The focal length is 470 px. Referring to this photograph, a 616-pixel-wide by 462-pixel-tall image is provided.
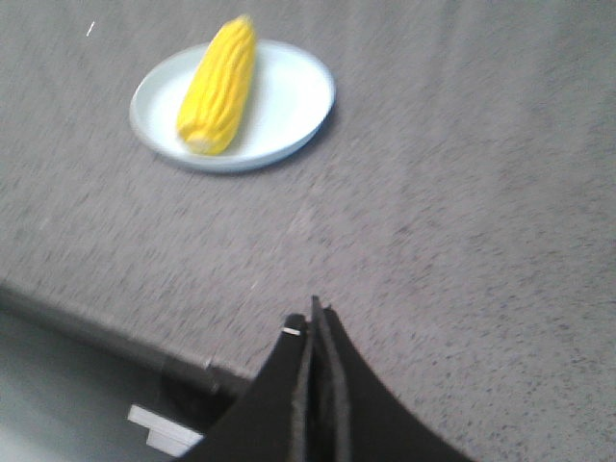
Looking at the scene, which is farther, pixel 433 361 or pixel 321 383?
pixel 433 361

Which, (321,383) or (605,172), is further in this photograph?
(605,172)

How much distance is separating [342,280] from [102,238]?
18.4cm

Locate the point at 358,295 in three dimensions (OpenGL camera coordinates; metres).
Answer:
(0.037, -0.052, -0.324)

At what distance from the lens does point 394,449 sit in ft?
0.20

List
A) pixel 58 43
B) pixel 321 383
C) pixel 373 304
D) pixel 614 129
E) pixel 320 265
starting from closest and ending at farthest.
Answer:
pixel 321 383, pixel 373 304, pixel 320 265, pixel 614 129, pixel 58 43

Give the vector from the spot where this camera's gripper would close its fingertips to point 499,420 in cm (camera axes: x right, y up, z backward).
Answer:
(10.6, -8.1, -15.2)

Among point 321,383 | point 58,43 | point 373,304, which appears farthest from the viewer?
point 58,43

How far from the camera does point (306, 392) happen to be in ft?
0.26

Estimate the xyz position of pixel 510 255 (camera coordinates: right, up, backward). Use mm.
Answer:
(149, -26, -346)

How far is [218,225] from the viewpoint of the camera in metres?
0.37

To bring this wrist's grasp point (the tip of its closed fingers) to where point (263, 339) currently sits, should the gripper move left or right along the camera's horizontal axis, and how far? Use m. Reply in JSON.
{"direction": "left", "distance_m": 0.030}

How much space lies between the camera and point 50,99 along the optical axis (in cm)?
48.1

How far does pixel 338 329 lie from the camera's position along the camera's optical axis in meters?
0.10

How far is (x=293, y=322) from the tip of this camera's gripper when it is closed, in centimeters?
1.4

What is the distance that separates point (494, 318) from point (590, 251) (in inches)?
3.95

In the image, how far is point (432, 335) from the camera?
304 millimetres

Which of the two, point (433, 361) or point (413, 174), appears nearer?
point (433, 361)

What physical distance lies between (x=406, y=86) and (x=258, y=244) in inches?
10.00

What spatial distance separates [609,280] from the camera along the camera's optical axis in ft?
1.09

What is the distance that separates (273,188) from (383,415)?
33.0 centimetres

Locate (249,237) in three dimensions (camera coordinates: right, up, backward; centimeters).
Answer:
(-4.2, -1.3, -36.0)

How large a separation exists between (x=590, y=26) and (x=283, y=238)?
1.601ft

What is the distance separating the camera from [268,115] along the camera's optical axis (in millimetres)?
457

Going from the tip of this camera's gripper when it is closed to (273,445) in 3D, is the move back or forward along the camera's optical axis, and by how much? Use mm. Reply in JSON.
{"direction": "back", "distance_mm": 52}

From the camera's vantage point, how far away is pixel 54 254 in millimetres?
350

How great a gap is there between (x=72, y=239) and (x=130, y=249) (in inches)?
1.85
